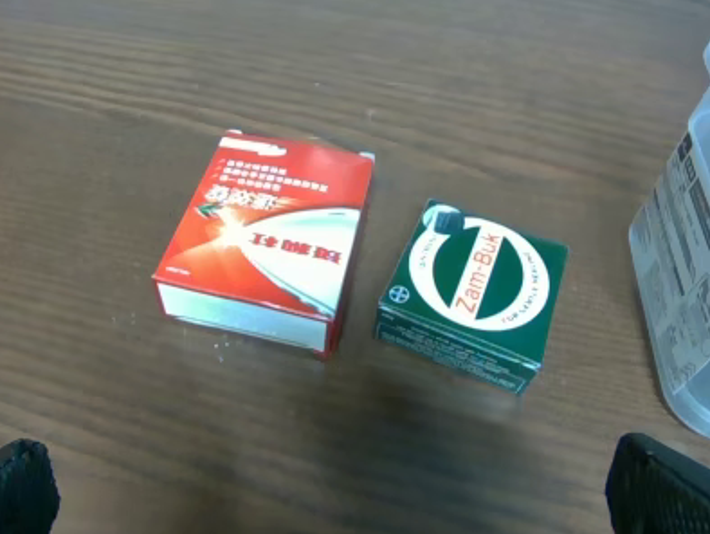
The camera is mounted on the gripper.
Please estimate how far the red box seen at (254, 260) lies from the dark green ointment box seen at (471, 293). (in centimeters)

Roughly 8.4 cm.

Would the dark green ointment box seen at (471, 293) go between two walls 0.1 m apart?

Yes

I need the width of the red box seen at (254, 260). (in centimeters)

roughly 6.9 cm

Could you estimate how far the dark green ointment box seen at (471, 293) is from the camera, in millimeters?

I'd estimate 226 mm.

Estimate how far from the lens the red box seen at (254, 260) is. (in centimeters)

The camera is 22.7 cm from the red box seen at (254, 260).

